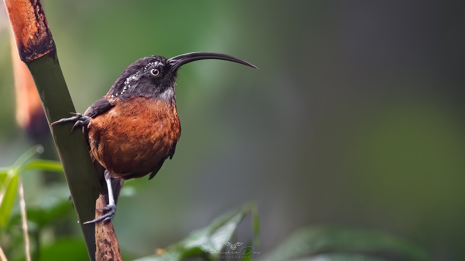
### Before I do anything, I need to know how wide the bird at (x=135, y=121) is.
Roughly 5 centimeters.

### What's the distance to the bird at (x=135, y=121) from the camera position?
Around 33 centimeters.

